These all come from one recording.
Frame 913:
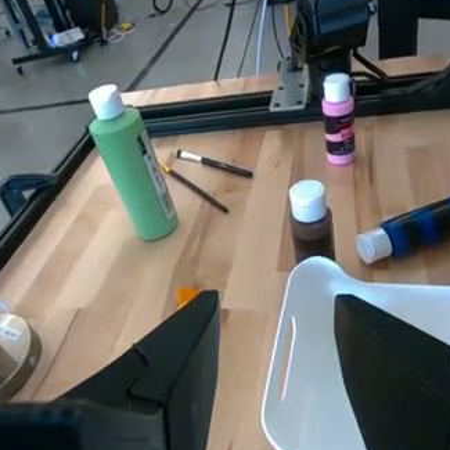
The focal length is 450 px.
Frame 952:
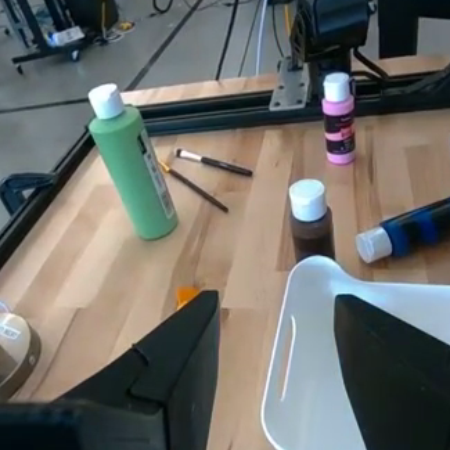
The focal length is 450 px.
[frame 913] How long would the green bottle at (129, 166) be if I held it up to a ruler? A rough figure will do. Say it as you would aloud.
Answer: Seventeen centimetres.
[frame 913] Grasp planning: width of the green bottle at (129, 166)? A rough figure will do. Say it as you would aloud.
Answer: Five centimetres.
